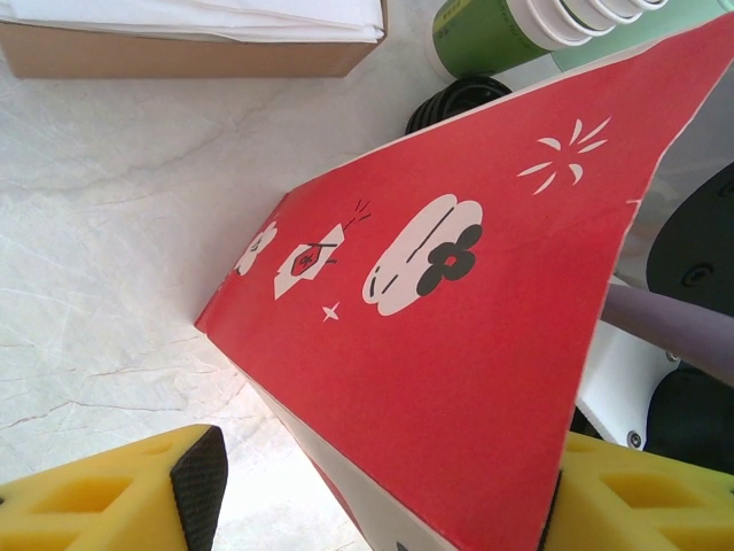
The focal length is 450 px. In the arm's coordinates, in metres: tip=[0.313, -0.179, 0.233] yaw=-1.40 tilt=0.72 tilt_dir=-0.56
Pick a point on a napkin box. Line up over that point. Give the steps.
Napkin box: at (39, 52)
Spot straight below the gripper: (187, 353)
Gap right in the image ≈ -0.076 m
Gap up in the image ≈ 0.153 m
Image right, in the arm's axes = (cos(yaw), sin(yaw)) = (cos(-1.40), sin(-1.40)) = (0.170, -0.985)
Image up, in the arm's axes = (-sin(yaw), cos(yaw)) = (0.985, 0.170)
Move = gap right × image right + gap up × image up = -0.076 × (0.170, -0.985) + 0.153 × (0.985, 0.170) = (0.138, 0.101) m
New position = tip + move = (0.313, -0.179) + (0.138, 0.101) = (0.451, -0.078) m
Length of the move = √(0.138² + 0.101²) = 0.171 m
Lined up before the move (within 0.02 m)? 0.171 ≥ 0.02, so no
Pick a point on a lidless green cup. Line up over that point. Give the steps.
Lidless green cup: at (479, 37)
Spot straight below the gripper: (187, 353)
Gap right in the image ≈ 0.183 m
Gap up in the image ≈ 0.218 m
Image right, in the arm's axes = (cos(yaw), sin(yaw)) = (cos(-1.40), sin(-1.40)) = (0.170, -0.985)
Image up, in the arm's axes = (-sin(yaw), cos(yaw)) = (0.985, 0.170)
Move = gap right × image right + gap up × image up = 0.183 × (0.170, -0.985) + 0.218 × (0.985, 0.170) = (0.246, -0.143) m
New position = tip + move = (0.313, -0.179) + (0.246, -0.143) = (0.559, -0.322) m
Length of the move = √(0.246² + (-0.143)²) = 0.285 m
Lined up before the move (within 0.02 m)? 0.285 ≥ 0.02, so no
